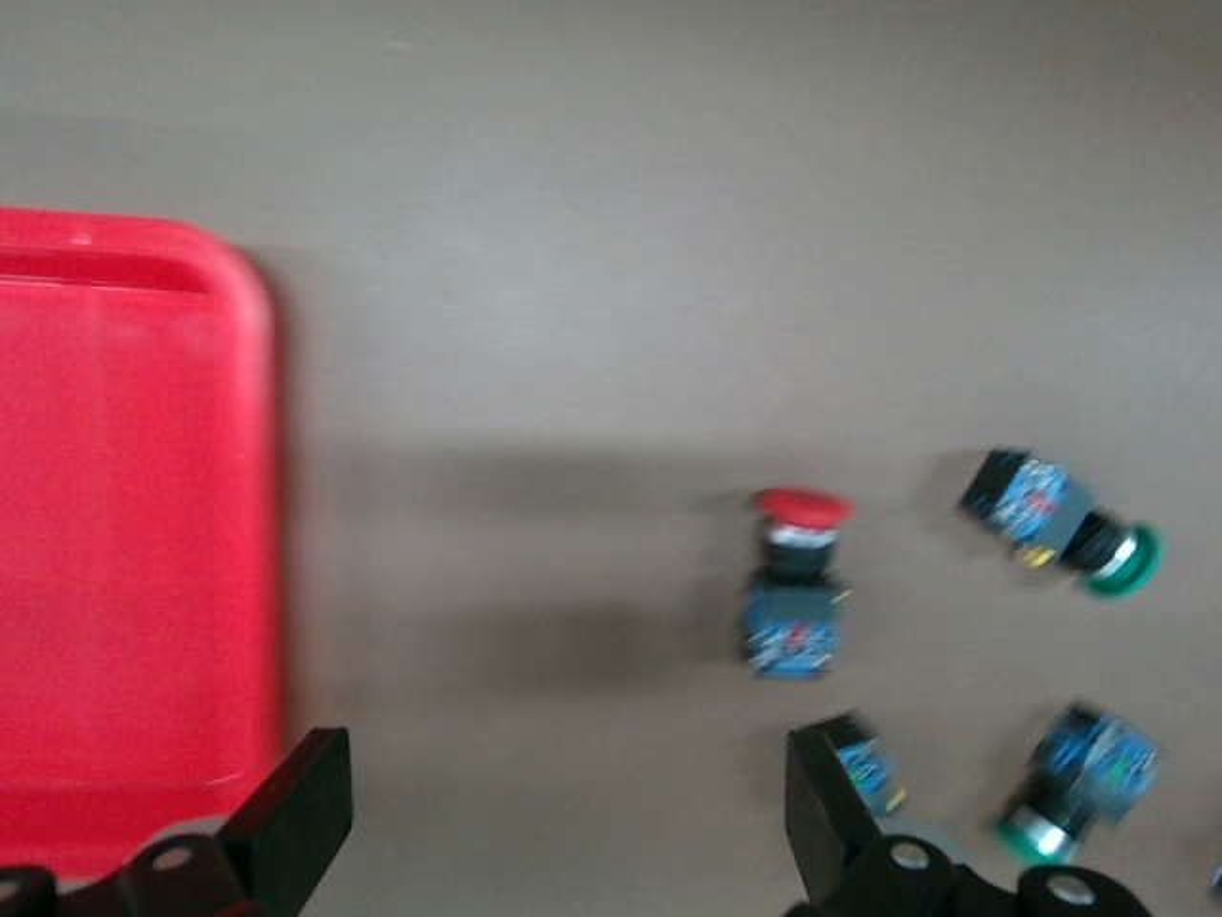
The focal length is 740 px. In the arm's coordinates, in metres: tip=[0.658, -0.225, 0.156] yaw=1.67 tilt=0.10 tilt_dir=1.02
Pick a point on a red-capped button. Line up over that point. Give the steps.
Red-capped button: at (795, 507)
Where the gripper would land: (562, 548)
Offset right in the picture ≈ 0.099 m
Offset up in the picture ≈ 0.019 m
Picture right, in the arm's axes = (cos(yaw), sin(yaw)) = (cos(1.67), sin(1.67)) = (-0.099, 0.995)
Picture up, in the arm's axes = (-sin(yaw), cos(yaw)) = (-0.995, -0.099)
Move = offset right · picture right + offset up · picture up = 0.099 · (-0.099, 0.995) + 0.019 · (-0.995, -0.099) = (-0.029, 0.097) m
Target = tip + move = (0.658, -0.225) + (-0.029, 0.097) = (0.629, -0.128) m
Length of the move = √((-0.029)² + 0.097²) = 0.101 m
Lined up before the move (within 0.02 m)? 0.101 ≥ 0.02, so no
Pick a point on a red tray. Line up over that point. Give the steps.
Red tray: at (138, 514)
Where the gripper would land: (562, 548)
Offset right in the picture ≈ -0.181 m
Offset up in the picture ≈ 0.024 m
Picture right, in the arm's axes = (cos(yaw), sin(yaw)) = (cos(1.67), sin(1.67)) = (-0.099, 0.995)
Picture up, in the arm's axes = (-sin(yaw), cos(yaw)) = (-0.995, -0.099)
Move = offset right · picture right + offset up · picture up = -0.181 · (-0.099, 0.995) + 0.024 · (-0.995, -0.099) = (-0.006, -0.182) m
Target = tip + move = (0.658, -0.225) + (-0.006, -0.182) = (0.652, -0.407) m
Length of the move = √((-0.006)² + (-0.182)²) = 0.182 m
Lined up before the move (within 0.02 m)? 0.182 ≥ 0.02, so no
